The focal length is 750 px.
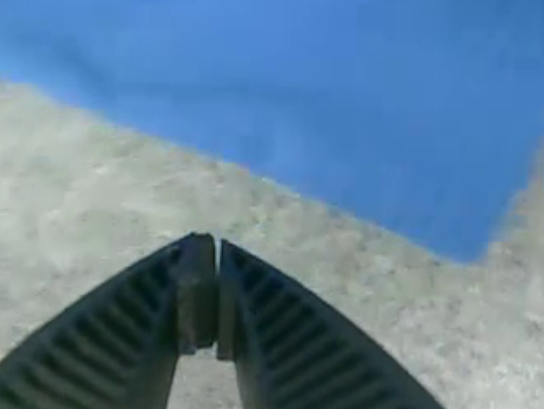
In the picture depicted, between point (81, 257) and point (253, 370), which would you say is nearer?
point (253, 370)

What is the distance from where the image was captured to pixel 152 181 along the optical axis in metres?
0.227

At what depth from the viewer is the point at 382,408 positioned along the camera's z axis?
0.094 meters

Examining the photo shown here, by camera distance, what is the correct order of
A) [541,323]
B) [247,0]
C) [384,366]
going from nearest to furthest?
1. [384,366]
2. [247,0]
3. [541,323]

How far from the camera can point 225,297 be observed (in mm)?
120

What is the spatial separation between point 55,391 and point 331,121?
14.0 centimetres

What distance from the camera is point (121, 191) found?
229 mm

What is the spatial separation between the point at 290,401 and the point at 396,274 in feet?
0.505

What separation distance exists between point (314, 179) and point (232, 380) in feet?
0.272

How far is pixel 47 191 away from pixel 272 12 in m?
0.089

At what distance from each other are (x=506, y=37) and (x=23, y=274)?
0.538 ft

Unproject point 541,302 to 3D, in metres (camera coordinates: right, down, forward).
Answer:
(0.087, 0.031, 0.251)

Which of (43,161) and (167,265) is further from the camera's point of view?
(43,161)

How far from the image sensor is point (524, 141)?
0.727 feet

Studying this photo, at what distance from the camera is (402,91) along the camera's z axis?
0.213 meters

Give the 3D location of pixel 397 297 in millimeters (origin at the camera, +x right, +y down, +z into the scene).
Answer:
(41, 30, 249)

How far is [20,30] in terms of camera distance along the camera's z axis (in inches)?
7.81

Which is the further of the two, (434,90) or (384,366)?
(434,90)

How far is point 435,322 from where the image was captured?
0.254 metres

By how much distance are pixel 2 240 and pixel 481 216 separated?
15.0 cm

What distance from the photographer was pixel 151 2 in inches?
7.74

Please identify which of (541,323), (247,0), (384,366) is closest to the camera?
(384,366)

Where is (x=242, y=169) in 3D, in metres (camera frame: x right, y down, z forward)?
(-0.009, -0.010, 0.225)
